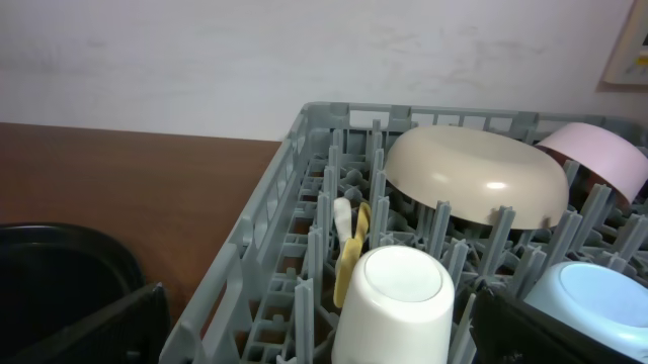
Q: In the left-right direction, how far is the light blue cup @ <583, 293> from the fingers? Measure in cm.
A: 14.4 centimetres to the right
Q: I need the approach-axis distance from the fingertips to the light blue cup @ <583, 293>. Measure in cm.
A: 6.6 centimetres
